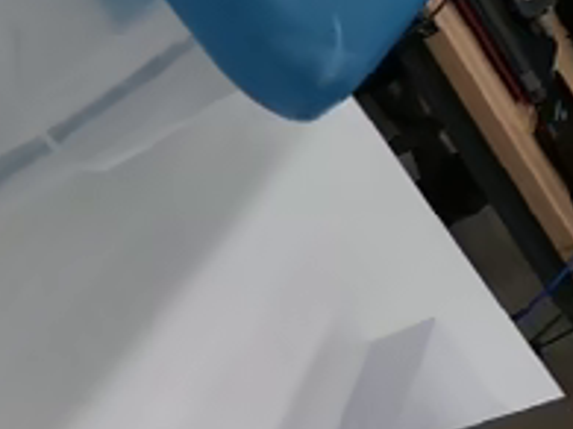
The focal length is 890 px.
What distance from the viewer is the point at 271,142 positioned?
0.587 meters

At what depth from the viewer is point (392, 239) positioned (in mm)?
657

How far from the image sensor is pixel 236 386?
0.469m

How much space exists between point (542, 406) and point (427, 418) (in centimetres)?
7.9

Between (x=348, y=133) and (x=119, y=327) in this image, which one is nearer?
(x=119, y=327)

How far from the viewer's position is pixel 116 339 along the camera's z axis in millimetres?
420

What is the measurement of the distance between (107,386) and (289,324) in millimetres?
146

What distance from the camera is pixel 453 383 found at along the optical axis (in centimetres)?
54.3

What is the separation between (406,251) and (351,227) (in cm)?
6.8

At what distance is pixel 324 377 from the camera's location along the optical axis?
0.530 metres

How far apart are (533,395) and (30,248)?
0.470 metres

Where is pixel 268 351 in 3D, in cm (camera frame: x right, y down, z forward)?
(-1.0, 7.6, 50.0)

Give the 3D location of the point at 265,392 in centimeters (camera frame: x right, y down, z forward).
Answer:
(-1.1, 9.6, 48.5)

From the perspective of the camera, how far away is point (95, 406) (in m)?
0.395

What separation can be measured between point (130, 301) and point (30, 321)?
0.061 meters

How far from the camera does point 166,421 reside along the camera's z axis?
1.387ft

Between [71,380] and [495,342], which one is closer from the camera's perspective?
[71,380]

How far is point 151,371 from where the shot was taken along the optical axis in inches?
16.85

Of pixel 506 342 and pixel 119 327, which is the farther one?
pixel 506 342

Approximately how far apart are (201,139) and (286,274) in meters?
0.097

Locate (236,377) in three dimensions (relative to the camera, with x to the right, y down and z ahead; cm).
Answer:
(-2.6, 8.6, 47.2)
